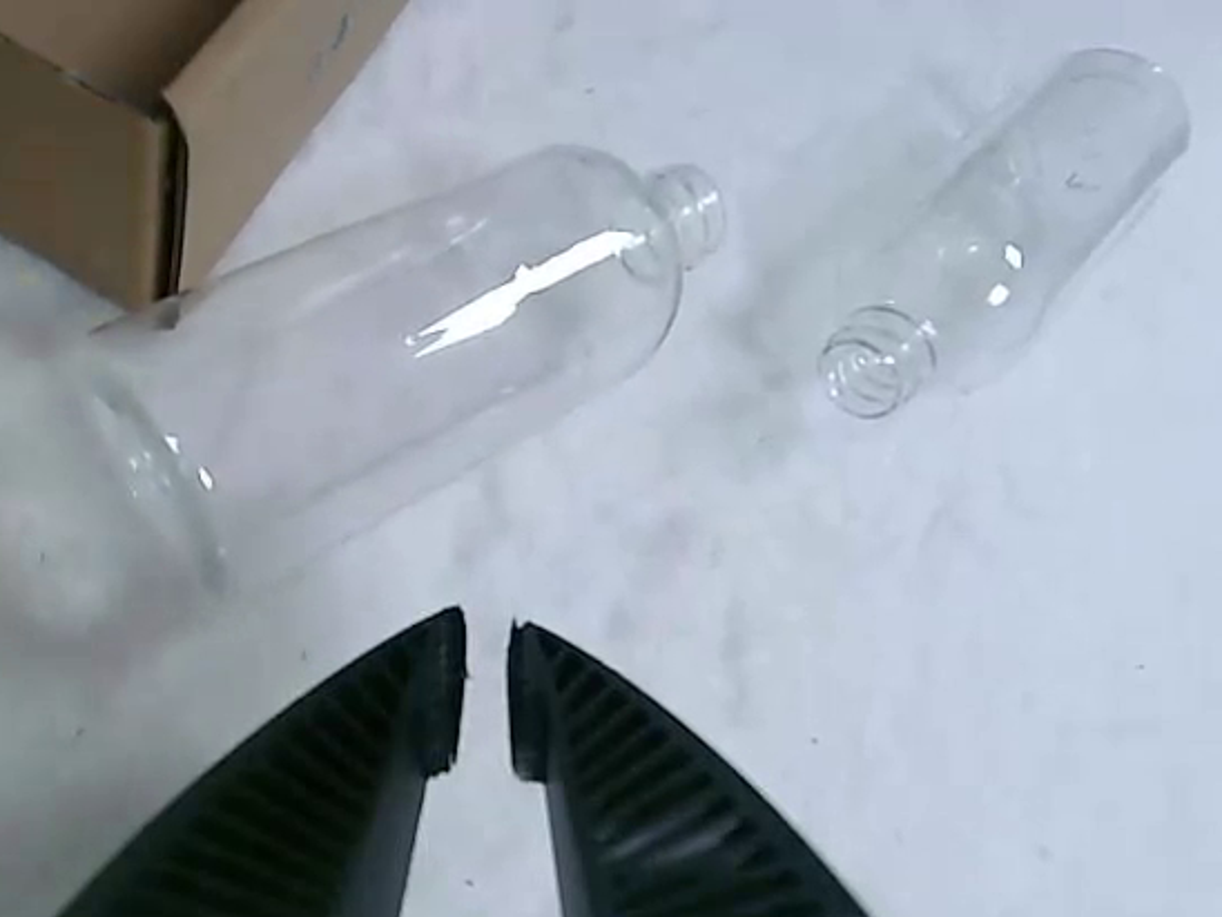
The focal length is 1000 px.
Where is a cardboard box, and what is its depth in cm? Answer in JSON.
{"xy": [110, 132], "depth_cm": 13.0}
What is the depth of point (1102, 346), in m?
0.266
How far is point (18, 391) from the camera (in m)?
0.161
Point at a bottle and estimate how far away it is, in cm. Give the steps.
Pixel: (957, 288)
Opposite edges: (944, 182), (1056, 294)
Size in pixels = √((1056 − 944)² + (294 − 182)²) = 158 px
Actual size ≈ 3.6 cm
Depth = focal length × actual size / size in pixels = 1000 × 3.6 / 158 = 22.8 cm
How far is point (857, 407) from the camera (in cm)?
22.1
